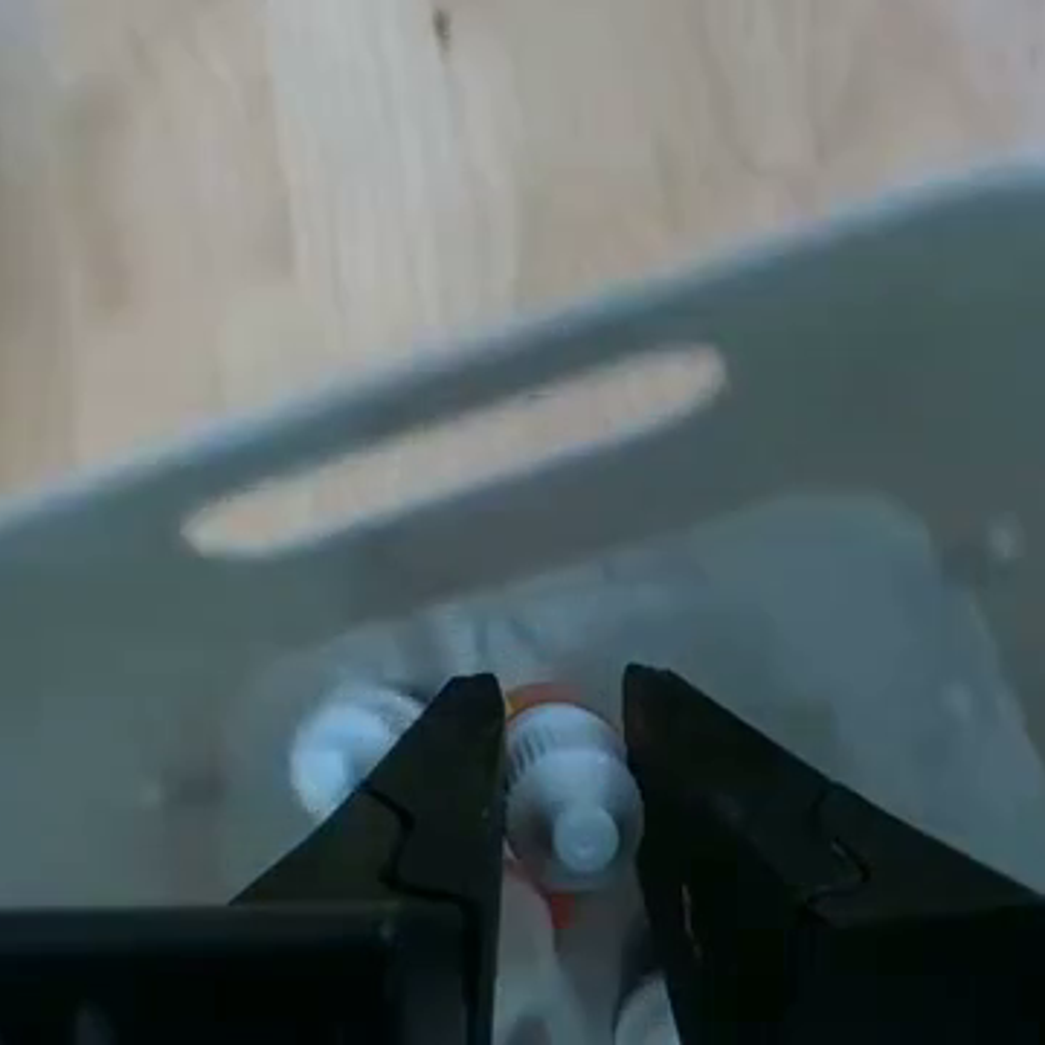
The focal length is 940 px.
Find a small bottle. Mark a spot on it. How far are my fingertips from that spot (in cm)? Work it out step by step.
Where the fingertips would meet: at (553, 696), depth: about 11.0 cm
Small bottle: at (570, 799), depth: about 8.7 cm
Ahead = object depth - fingertip depth = 8.7 - 11.0 = -2.3 cm
Right of the fingertips: about 0.0 cm
Down from the fingertips: about 0.6 cm
Total distance = sqrt(ahead^2 + right^2 + down^2) = sqrt((-2.3)^2 + 0.0^2 + 0.6^2) = 2.4 cm
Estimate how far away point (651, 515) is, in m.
0.147
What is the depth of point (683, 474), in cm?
14.7
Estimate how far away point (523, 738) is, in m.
0.094
